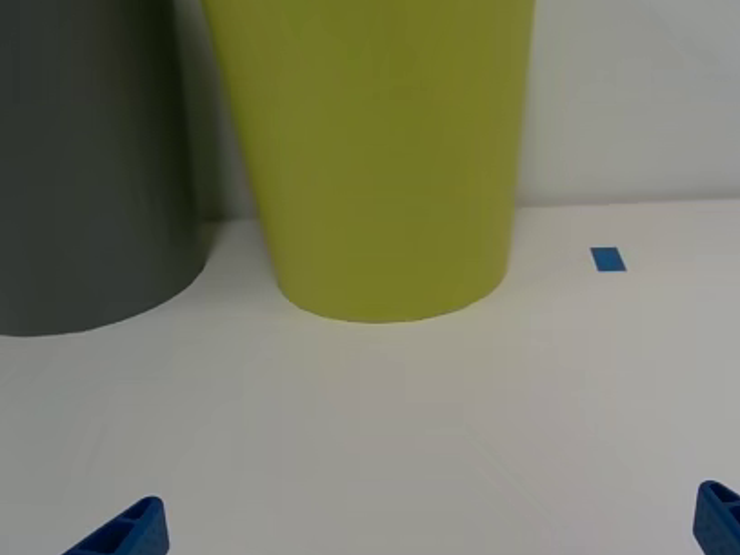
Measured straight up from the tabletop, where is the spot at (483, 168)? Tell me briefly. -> Its height is 3.4 in.
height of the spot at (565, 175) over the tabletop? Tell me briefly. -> Its height is 0.9 in.
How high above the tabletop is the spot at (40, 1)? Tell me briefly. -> Its height is 7.3 in.
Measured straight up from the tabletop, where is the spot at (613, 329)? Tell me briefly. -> Its height is 0.0 in.
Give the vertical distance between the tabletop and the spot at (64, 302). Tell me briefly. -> Its height is 0.9 in.
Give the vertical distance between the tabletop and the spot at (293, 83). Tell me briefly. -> Its height is 5.6 in.
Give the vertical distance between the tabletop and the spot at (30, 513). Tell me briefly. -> Its height is 0.0 in.
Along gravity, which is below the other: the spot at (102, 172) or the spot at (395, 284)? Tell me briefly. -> The spot at (395, 284) is lower.
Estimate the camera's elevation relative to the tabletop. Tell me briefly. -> It's 8.4 in up.
